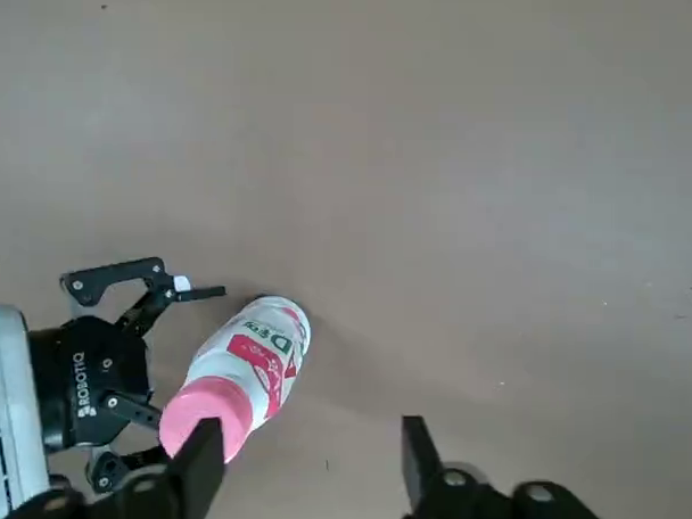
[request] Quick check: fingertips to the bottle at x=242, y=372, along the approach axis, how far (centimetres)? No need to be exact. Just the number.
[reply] 7
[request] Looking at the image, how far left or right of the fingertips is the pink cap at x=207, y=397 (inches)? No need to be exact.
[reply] 2 to the left
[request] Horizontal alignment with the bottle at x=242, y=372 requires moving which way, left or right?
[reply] left
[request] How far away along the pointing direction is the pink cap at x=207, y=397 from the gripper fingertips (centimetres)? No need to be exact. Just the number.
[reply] 4
